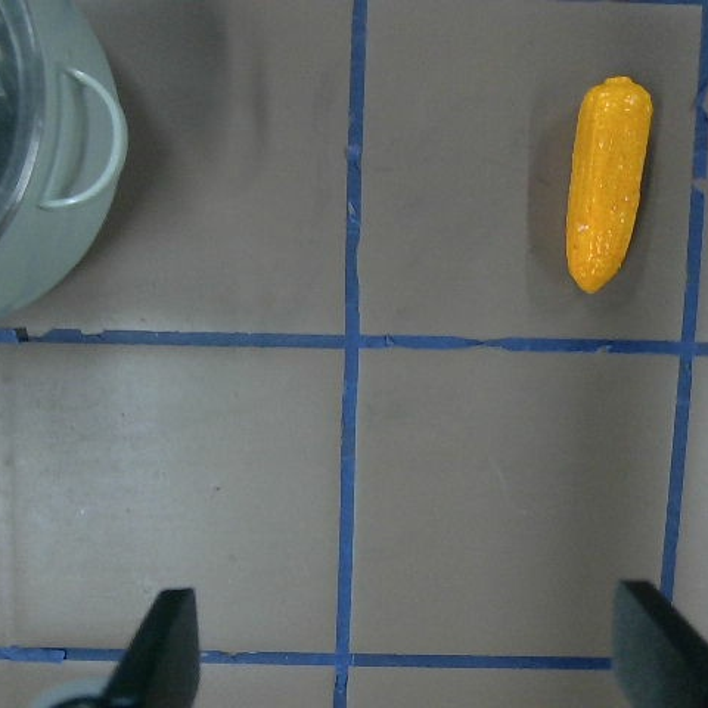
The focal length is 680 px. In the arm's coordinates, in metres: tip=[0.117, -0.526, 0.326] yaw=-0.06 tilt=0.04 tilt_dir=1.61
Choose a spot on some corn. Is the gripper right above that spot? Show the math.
Corn: pixel (614, 124)
Spot straight below the gripper: (370, 411)
Error right in the picture ≈ 0.154 m
Error up in the picture ≈ 0.186 m
Picture right, in the arm's axes = (cos(yaw), sin(yaw)) = (cos(-0.06), sin(-0.06)) = (0.998, -0.060)
Picture up, in the arm's axes = (-sin(yaw), cos(yaw)) = (0.060, 0.998)
Move = error right · picture right + error up · picture up = 0.154 · (0.998, -0.060) + 0.186 · (0.060, 0.998) = (0.165, 0.176) m
New position = tip + move = (0.117, -0.526) + (0.165, 0.176) = (0.282, -0.350) m
Length of the move = √(0.165² + 0.176²) = 0.241 m
Lined up (within 0.02 m)? 0.241 ≥ 0.02, so no
